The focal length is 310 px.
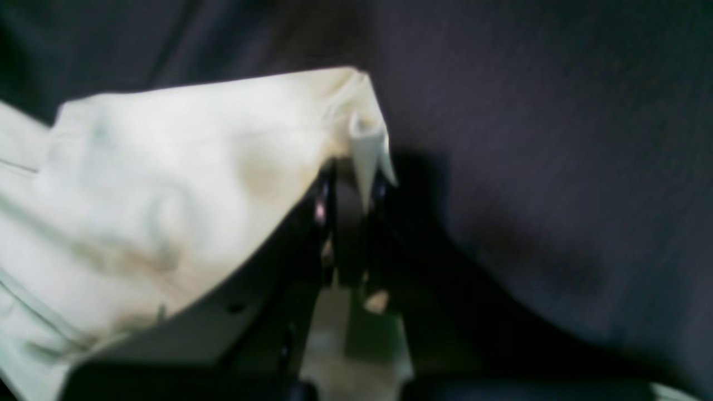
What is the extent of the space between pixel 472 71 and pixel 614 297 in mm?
93

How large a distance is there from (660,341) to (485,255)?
0.068m

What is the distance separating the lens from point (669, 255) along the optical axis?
0.100m

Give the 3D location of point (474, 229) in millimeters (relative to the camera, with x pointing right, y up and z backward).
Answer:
(43, -11, -112)

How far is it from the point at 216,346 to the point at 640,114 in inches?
5.05

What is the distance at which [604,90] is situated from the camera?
0.307ft

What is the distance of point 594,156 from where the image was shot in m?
0.098

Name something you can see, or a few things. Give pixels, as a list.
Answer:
- T-shirt (167, 184)

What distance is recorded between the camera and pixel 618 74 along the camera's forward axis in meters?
0.092

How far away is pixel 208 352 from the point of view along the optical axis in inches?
1.84

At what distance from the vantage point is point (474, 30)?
9.8 cm

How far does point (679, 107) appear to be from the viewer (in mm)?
90

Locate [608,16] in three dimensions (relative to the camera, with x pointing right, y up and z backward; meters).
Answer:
(0.075, 0.055, -0.090)

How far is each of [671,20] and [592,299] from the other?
0.091 m

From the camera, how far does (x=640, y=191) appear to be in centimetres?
9.7
